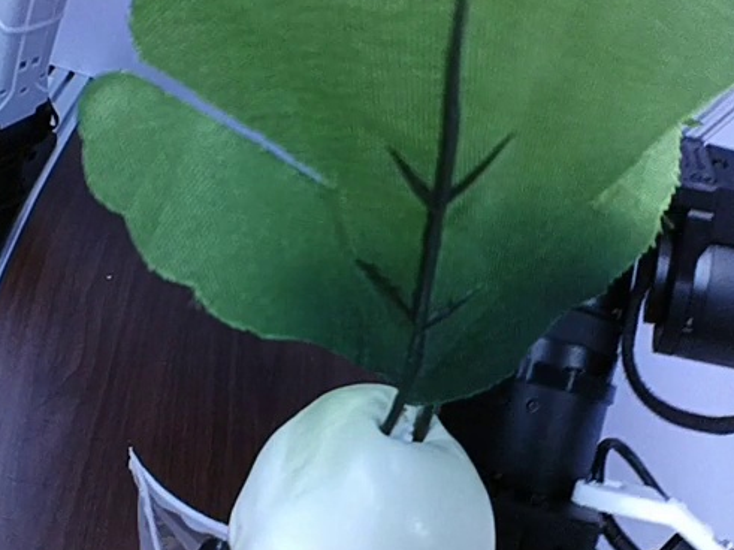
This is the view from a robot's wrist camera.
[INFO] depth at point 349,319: 0.077 m
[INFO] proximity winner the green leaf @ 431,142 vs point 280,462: the green leaf @ 431,142
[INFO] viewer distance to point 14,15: 0.225 m
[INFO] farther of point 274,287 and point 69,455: point 69,455
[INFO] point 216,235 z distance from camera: 0.070 m
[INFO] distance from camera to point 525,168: 0.062 m
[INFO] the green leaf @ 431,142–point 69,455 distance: 0.410 m
